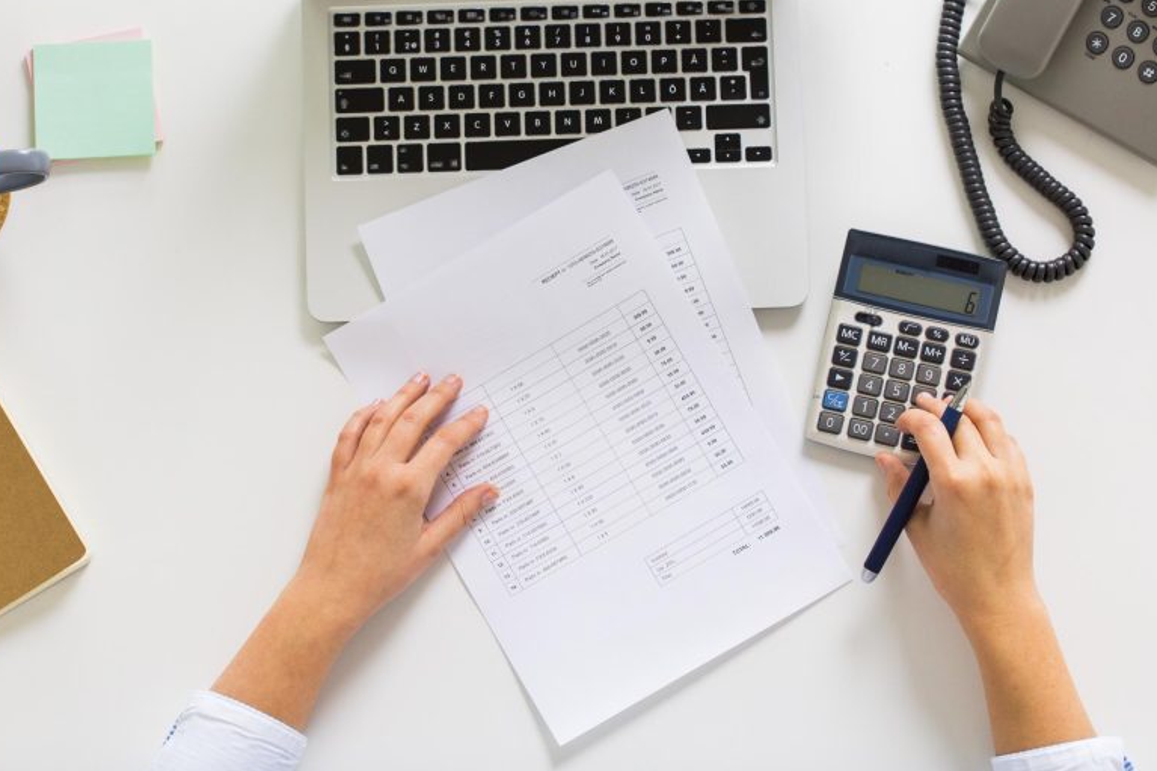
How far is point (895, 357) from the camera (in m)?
0.891
